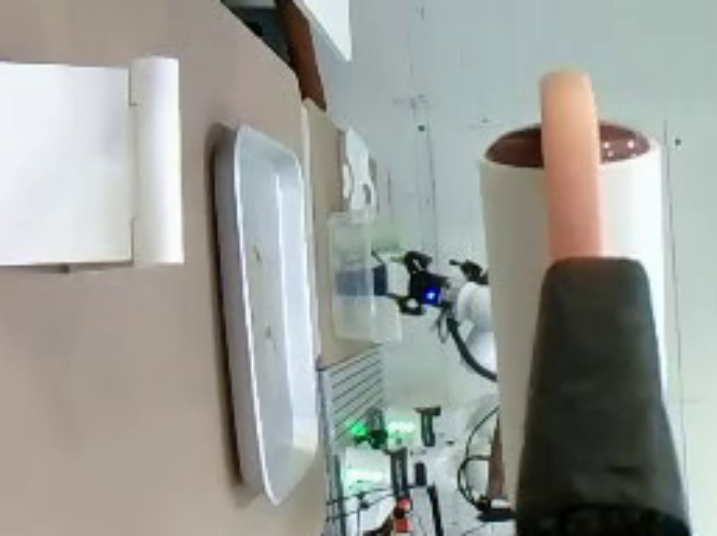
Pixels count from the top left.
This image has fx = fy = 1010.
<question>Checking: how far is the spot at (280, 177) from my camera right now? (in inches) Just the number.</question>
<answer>46.1</answer>
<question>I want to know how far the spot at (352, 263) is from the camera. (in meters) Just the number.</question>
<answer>2.404</answer>
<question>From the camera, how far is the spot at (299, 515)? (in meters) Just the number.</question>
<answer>1.178</answer>
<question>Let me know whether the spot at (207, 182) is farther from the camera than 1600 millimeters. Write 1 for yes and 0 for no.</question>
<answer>0</answer>
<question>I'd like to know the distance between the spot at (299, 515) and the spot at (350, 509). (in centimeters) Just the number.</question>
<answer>108.1</answer>
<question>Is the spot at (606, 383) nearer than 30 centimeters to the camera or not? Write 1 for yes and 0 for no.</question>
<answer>1</answer>
